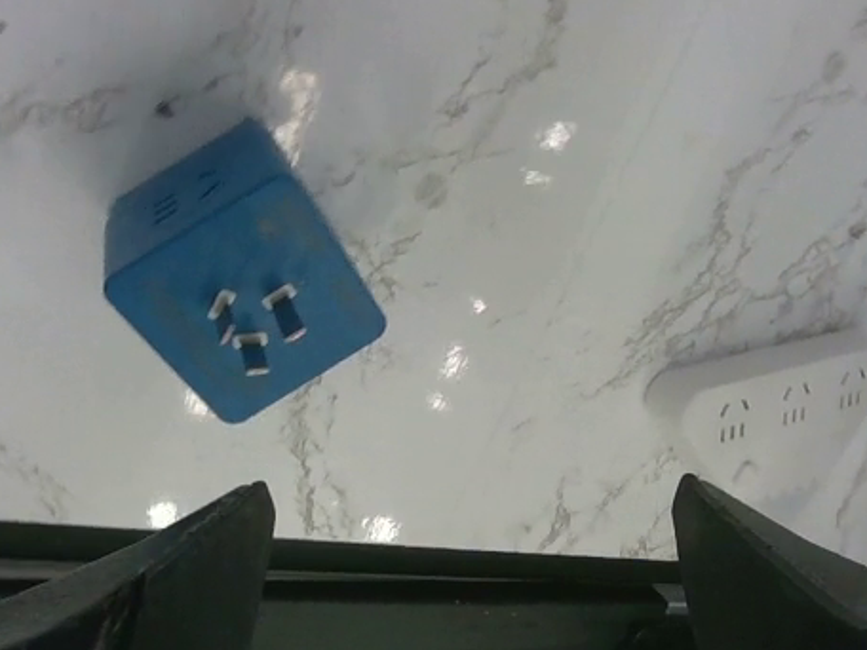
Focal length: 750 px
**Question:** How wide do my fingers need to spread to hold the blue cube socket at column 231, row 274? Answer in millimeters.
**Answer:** about 58 millimetres

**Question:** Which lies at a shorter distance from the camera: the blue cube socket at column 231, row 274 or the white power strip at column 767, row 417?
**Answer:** the blue cube socket

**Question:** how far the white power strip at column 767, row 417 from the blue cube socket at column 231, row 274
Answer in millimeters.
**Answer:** about 289 millimetres

